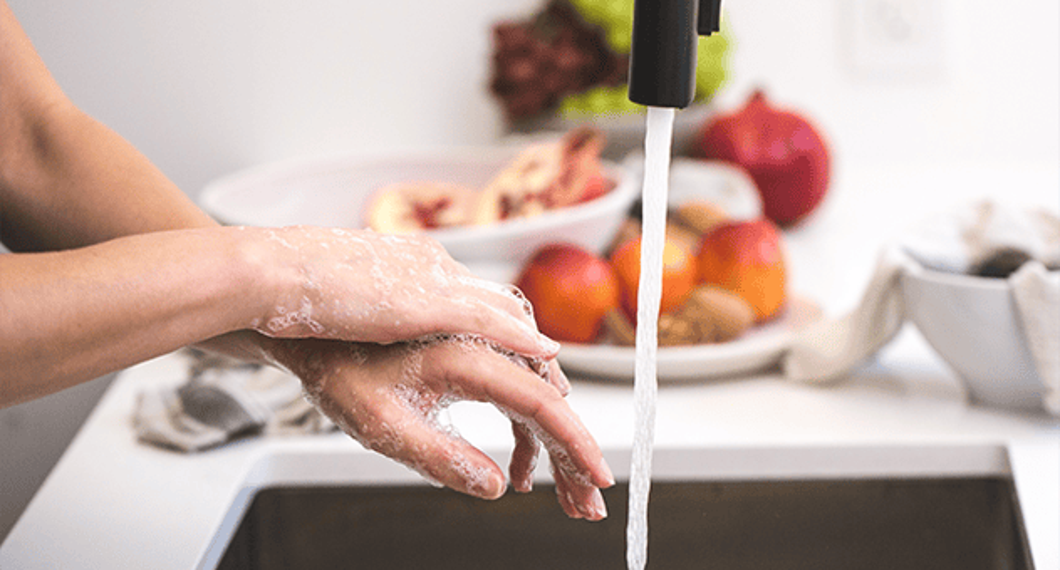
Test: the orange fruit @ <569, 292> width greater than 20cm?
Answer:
No.
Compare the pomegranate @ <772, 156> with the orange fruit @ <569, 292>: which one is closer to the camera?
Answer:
The orange fruit, by the look of it.
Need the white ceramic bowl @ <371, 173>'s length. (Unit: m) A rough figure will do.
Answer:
Probably 0.34m.
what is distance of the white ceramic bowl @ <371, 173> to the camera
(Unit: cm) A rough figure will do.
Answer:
About 125cm from the camera.
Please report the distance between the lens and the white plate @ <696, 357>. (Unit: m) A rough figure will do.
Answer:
It's about 0.94m away.
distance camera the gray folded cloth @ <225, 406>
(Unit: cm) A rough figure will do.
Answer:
89cm or so.
